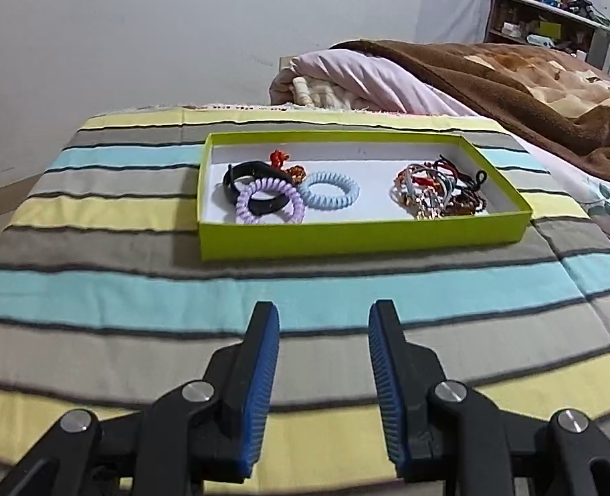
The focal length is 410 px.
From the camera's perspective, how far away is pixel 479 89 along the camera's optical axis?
2.339 feet

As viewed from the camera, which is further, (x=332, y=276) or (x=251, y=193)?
(x=251, y=193)

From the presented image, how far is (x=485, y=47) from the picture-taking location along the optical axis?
101.0cm

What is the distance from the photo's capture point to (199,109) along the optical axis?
50.1 cm

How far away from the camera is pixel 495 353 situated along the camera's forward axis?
0.247 meters

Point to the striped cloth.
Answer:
(260,295)

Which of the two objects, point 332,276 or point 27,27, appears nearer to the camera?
point 332,276

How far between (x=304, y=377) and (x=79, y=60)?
123.3cm

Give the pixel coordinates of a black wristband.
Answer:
(242, 172)

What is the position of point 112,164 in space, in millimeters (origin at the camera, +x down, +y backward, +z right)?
(-82, -388, -202)

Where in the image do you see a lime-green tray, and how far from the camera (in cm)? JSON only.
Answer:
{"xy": [360, 239], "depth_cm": 30.2}

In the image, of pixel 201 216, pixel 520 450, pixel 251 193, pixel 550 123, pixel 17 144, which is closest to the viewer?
pixel 520 450

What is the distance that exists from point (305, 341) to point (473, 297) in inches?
5.13

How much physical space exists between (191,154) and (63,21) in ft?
3.143

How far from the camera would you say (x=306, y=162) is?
41.7 centimetres

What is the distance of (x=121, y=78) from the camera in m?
1.149

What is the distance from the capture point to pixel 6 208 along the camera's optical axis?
1103mm

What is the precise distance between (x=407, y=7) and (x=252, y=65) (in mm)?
857

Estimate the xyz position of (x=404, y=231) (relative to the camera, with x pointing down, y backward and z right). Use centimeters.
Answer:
(-1.1, -30.4, 7.5)

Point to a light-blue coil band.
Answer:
[328,190]

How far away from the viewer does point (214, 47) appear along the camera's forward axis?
4.190 ft

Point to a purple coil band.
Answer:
(268,202)
